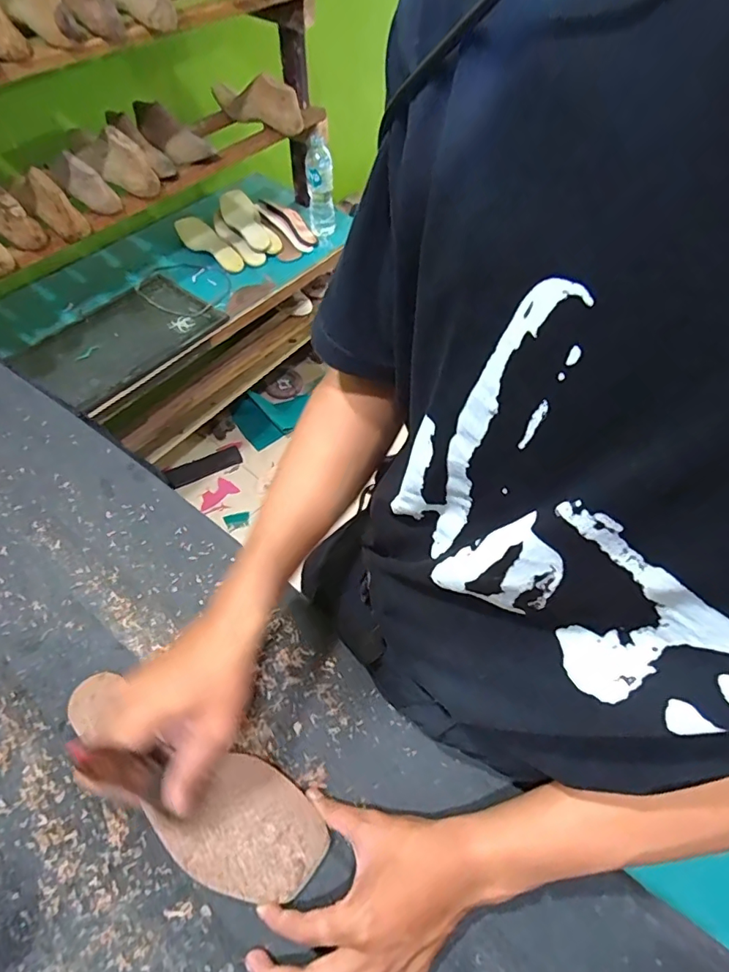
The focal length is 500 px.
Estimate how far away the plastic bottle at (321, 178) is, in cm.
130.9
